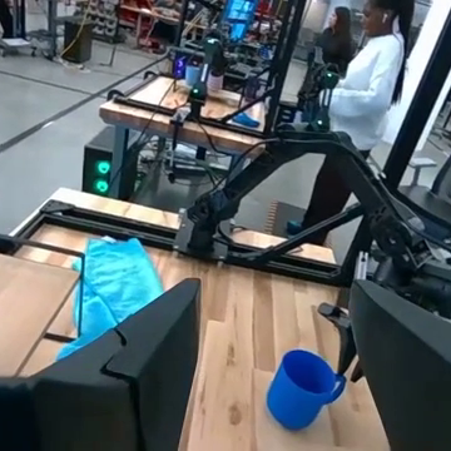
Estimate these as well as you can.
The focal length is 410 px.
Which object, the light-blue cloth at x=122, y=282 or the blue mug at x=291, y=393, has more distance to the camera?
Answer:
The light-blue cloth
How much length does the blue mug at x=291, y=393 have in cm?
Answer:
11.6 cm
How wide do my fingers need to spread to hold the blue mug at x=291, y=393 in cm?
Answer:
8.2 cm
